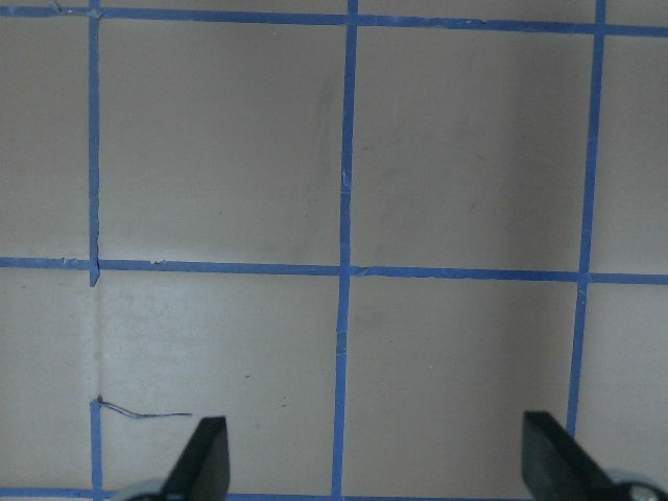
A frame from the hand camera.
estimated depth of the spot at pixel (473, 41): 45.9 centimetres.
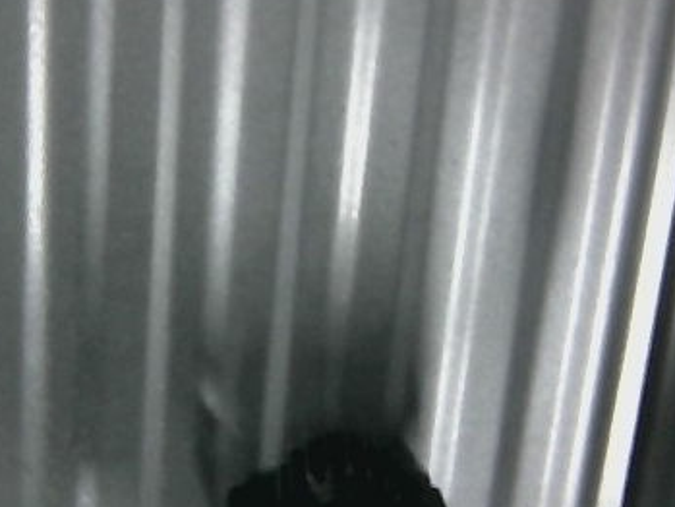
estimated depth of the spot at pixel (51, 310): 14.4 centimetres.
